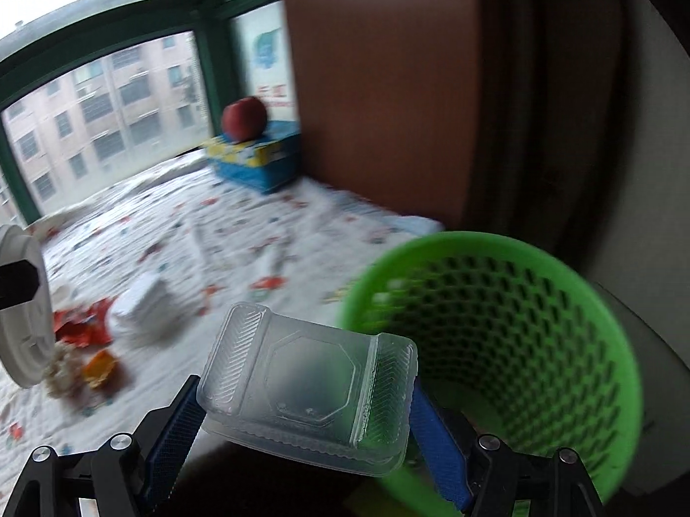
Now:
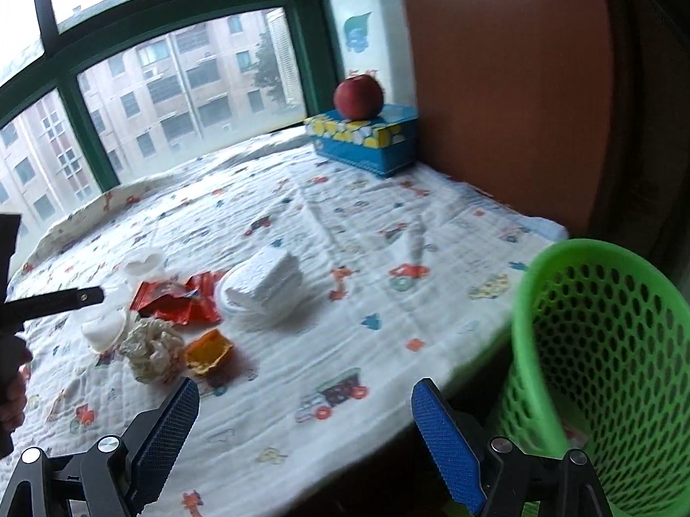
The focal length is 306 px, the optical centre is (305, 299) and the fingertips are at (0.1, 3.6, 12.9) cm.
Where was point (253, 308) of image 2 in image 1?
[132, 328]
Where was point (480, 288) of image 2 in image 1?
[334, 293]
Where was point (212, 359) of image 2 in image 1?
[101, 374]
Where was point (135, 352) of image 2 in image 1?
[45, 372]
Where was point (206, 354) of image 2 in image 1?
[97, 371]
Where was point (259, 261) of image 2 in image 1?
[136, 287]
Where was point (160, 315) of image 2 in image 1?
[66, 339]
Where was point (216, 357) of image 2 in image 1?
[104, 373]
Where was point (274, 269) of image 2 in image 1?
[146, 293]
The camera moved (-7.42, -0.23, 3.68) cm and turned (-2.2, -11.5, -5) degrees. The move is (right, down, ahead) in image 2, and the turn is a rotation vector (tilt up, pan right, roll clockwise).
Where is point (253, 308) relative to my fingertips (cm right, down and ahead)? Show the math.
Match in image 1: (132, 328)
Lens distortion: too large to triangulate
Depth ≈ 27.0 cm
Right of the camera = (x - centre x) · depth / focal length = (253 - 305) · 27.0 / 306 = -4.6 cm
Down from the camera = (y - centre y) · depth / focal length = (308 - 299) · 27.0 / 306 = 0.8 cm
Offset = (right, down, depth) - fingertips = (-4.6, 0.8, 27.0) - (0.1, 3.6, 12.9) = (-4.7, -2.8, 14.1) cm
If I closed now, would that point be between the fingertips? no
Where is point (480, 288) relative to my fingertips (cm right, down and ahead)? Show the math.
Match in image 1: (334, 293)
Lens distortion: too large to triangulate
Depth ≈ 25.0 cm
Right of the camera ≈ 16.3 cm
Down from the camera ≈ -1.0 cm
Offset = (right, down, depth) - fingertips = (16.3, -1.0, 25.0) - (0.1, 3.6, 12.9) = (16.2, -4.6, 12.1) cm
If I closed now, would that point be between the fingertips? no
